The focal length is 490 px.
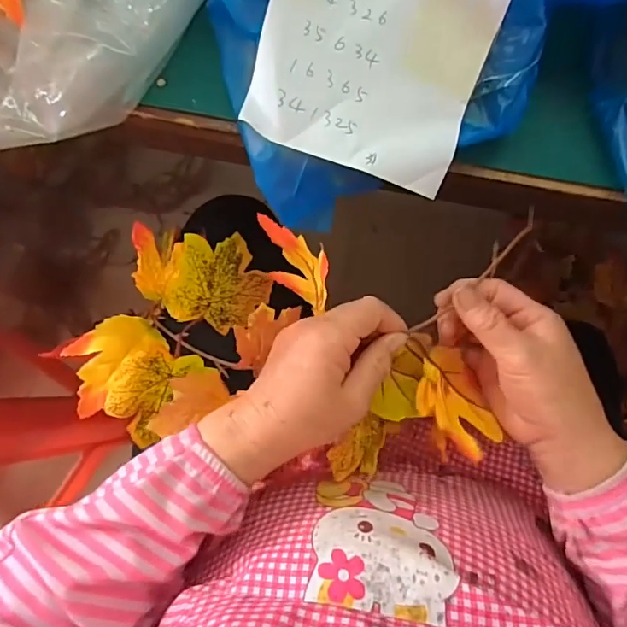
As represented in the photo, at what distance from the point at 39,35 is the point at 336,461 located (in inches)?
13.12

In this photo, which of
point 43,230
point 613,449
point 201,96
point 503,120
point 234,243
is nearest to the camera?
point 613,449

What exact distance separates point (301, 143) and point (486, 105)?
137 millimetres

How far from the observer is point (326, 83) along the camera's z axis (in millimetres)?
304

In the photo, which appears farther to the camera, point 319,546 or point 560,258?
point 560,258

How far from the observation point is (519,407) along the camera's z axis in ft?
1.001

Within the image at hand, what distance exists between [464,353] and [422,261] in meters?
0.805

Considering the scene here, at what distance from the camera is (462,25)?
310 millimetres

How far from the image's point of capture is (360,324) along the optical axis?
301mm

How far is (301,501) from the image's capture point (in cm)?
31.8

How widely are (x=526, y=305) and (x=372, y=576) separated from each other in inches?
7.63

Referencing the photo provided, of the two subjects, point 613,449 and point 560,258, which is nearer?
point 613,449

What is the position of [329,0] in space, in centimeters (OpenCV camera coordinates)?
(1.0, -19.1, 29.8)

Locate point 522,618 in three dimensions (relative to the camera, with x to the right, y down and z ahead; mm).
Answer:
(99, 145, 232)

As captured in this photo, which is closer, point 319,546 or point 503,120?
point 319,546

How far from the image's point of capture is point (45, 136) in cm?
32.5

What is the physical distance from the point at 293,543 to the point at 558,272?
0.962 m

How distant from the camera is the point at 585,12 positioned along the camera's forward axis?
0.364 metres

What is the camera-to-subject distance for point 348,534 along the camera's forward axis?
0.273 meters

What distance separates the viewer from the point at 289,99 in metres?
0.300

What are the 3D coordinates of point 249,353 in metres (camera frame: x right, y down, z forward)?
(-0.051, 0.032, 0.392)

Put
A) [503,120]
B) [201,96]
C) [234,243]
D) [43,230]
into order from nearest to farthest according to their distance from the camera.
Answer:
1. [503,120]
2. [201,96]
3. [234,243]
4. [43,230]

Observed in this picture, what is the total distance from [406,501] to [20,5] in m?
0.402
